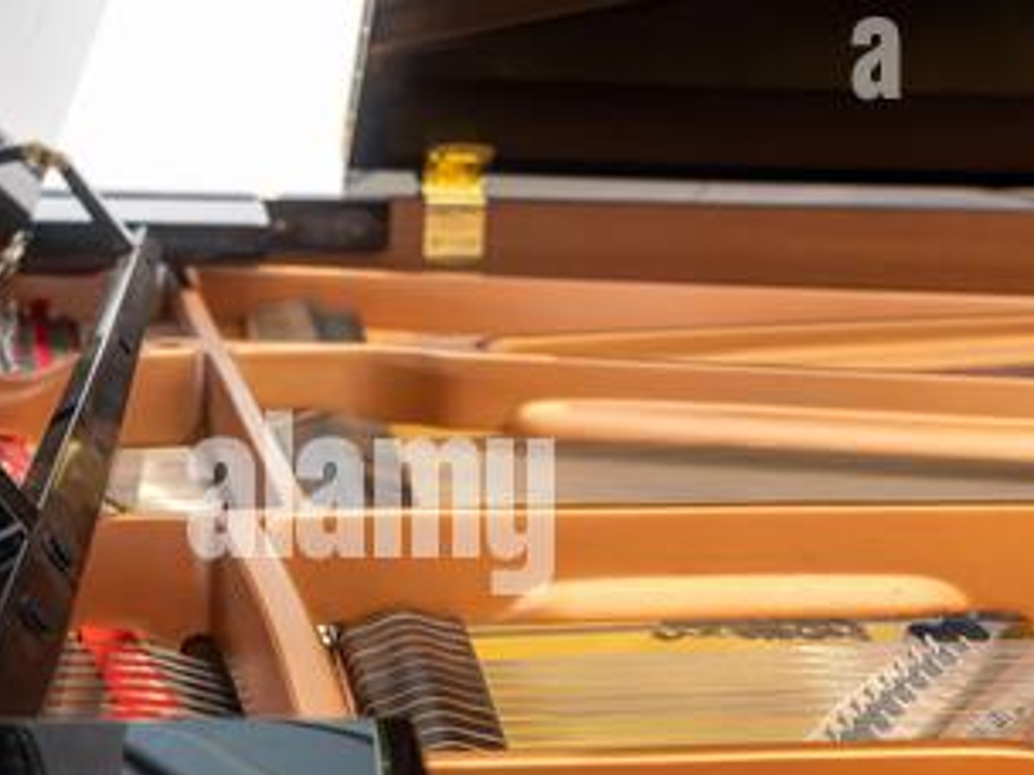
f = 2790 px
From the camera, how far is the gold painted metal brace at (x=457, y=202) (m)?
Around 1.84 metres.
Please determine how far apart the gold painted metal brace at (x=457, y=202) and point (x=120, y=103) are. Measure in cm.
Around 37 centimetres.
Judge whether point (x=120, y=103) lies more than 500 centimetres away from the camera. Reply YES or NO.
NO.
